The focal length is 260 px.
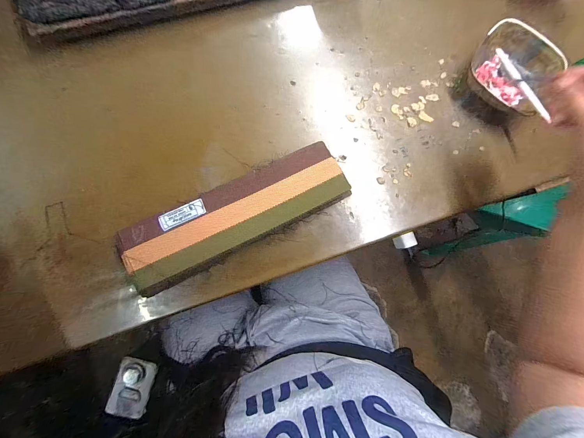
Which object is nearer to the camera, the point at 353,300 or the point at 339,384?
the point at 339,384

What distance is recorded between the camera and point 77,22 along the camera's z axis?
362 millimetres

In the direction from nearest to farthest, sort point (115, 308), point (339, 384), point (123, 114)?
point (339, 384), point (115, 308), point (123, 114)

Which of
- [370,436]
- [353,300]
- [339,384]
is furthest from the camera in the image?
[353,300]

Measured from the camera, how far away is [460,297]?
1123 millimetres

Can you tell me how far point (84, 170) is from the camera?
1.209 ft

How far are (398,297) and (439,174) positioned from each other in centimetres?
87.6

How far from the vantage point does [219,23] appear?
400 mm

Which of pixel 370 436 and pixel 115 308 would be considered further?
pixel 115 308

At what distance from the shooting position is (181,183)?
0.382 metres

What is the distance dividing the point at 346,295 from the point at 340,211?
0.182 metres

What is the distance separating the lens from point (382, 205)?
0.387 meters

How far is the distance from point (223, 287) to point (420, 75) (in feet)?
1.471

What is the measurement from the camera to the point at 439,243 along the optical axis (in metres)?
1.134

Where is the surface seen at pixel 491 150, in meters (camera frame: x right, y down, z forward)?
(0.313, -0.107, 0.411)

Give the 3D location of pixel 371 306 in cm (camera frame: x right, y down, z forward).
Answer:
(15.3, 16.8, 50.3)

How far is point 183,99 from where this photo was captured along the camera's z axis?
0.401 m

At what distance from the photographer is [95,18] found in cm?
36.6

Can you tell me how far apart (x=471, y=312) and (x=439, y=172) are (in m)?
0.995

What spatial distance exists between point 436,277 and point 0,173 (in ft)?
4.393

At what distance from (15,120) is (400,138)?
0.573 m

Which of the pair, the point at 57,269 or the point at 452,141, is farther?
the point at 452,141

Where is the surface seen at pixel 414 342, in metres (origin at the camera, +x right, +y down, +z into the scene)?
(0.525, 0.530, 1.125)
